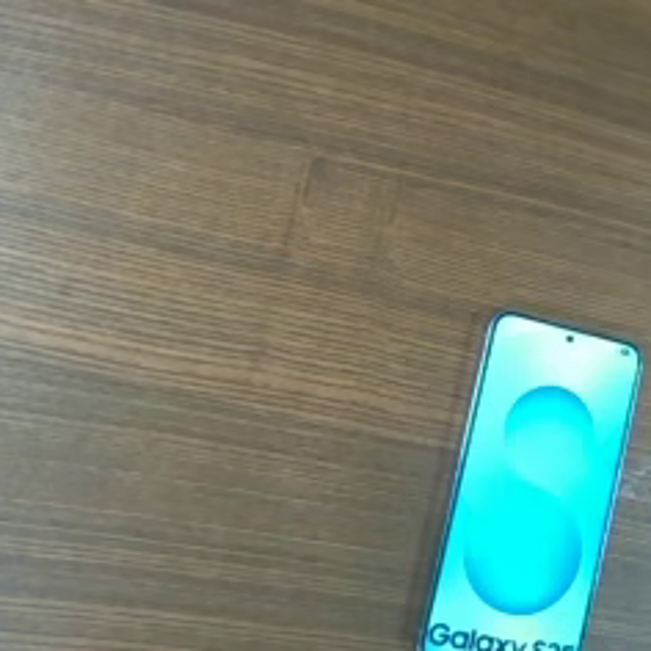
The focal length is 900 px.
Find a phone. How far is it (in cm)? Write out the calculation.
Position in the image: (555, 387)
Edges: (453, 484), (609, 518)
Size in the image = √((609 - 453)² + (518 - 484)²) = 160 px
Real size ≈ 7.0 cm
Depth = focal length × real size / size in the image = 900 × 7.0 / 160 = 39.4 cm
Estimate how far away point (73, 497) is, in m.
0.332
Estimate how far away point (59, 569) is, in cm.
33.0
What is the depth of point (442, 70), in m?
0.378
